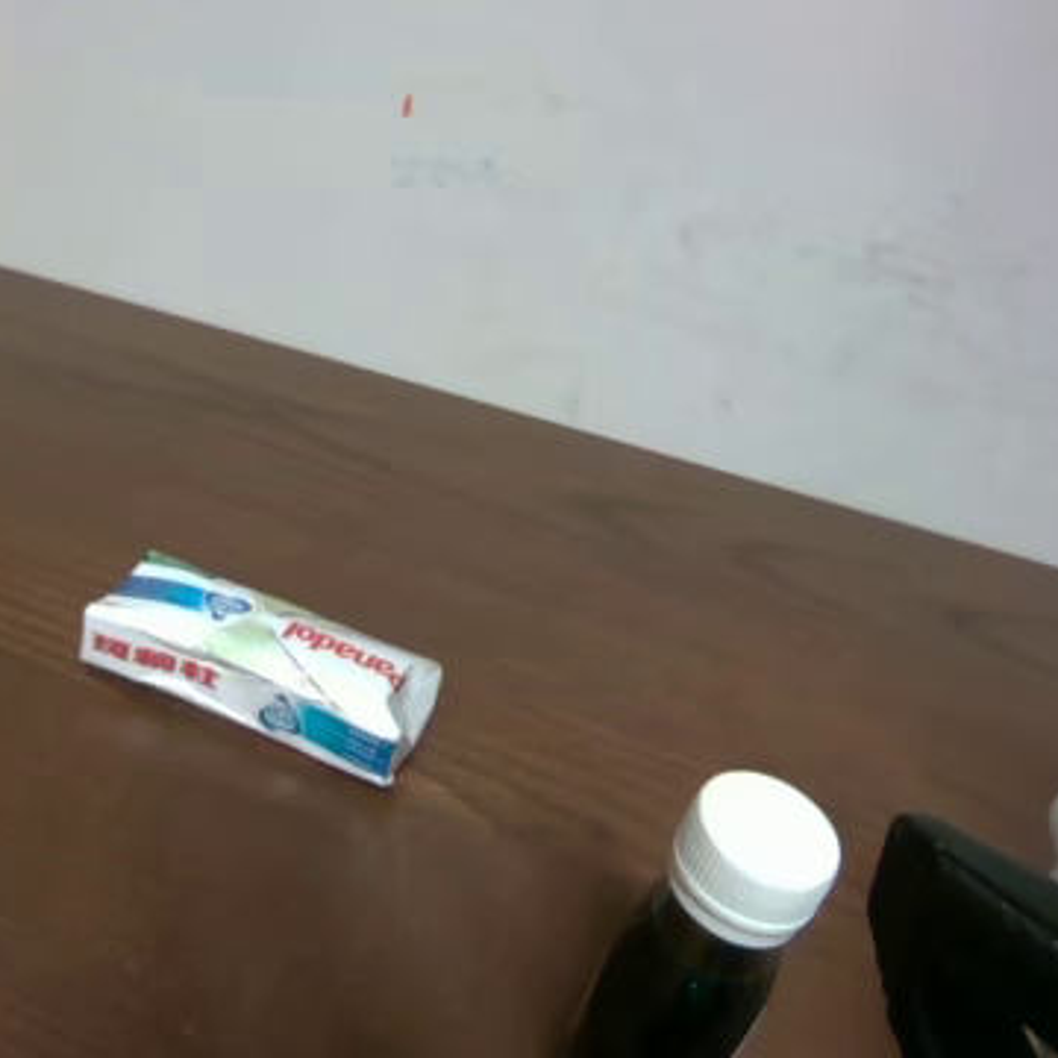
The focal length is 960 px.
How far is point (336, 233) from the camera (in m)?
0.59
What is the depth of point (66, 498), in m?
0.45
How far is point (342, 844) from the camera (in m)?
0.31
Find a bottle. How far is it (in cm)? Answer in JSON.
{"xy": [689, 971], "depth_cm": 19.1}
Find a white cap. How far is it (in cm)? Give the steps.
Position in the image: (753, 847)
Opposite edges: (717, 932), (789, 787)
Apparent span = √((789 − 717)² + (932 − 787)²) = 162 px
Real span ≈ 3.3 cm
Depth = focal length × real span / apparent span = 960 × 3.3 / 162 = 19.6 cm
